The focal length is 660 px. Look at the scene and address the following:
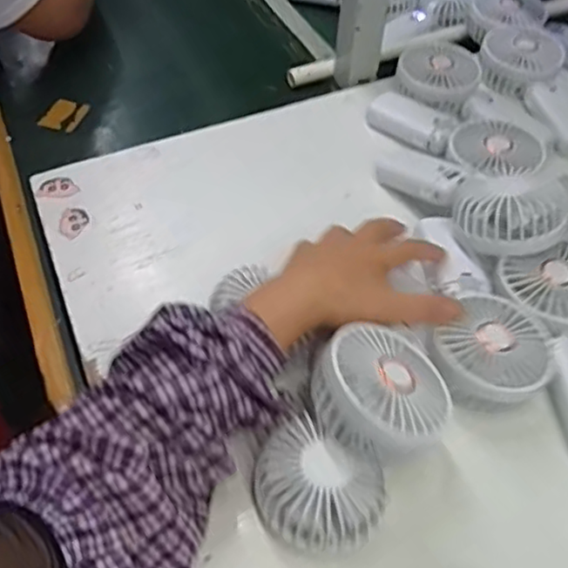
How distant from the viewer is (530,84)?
73.6 cm

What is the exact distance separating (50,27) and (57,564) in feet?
2.250

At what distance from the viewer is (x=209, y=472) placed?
395 mm

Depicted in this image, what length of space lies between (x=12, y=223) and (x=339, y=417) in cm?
41.1

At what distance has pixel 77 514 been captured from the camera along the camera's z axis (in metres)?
0.351

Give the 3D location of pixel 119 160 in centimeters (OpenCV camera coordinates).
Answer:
(-17.1, -12.8, 67.0)

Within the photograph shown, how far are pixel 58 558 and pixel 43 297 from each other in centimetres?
29.2

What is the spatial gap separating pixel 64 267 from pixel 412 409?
0.331 metres

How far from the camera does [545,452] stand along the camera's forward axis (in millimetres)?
487

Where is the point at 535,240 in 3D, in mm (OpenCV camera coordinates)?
(196, -34, 529)

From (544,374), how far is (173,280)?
303 mm

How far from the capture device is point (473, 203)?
21.70 inches

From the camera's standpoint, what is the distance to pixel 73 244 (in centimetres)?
59.4

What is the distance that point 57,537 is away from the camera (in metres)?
0.348

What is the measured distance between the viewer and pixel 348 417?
404 mm

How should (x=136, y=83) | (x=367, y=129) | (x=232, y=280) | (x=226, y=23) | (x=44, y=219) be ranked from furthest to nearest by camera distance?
1. (x=226, y=23)
2. (x=136, y=83)
3. (x=367, y=129)
4. (x=44, y=219)
5. (x=232, y=280)

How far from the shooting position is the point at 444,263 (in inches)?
21.79

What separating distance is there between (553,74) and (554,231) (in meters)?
0.297

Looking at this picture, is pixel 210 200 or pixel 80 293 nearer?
pixel 80 293

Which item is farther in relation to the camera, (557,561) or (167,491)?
(557,561)

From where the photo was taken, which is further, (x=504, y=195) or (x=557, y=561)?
(x=504, y=195)

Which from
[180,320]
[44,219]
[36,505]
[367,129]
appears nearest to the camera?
[36,505]

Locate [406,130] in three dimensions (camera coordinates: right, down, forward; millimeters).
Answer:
(126, -159, 685)
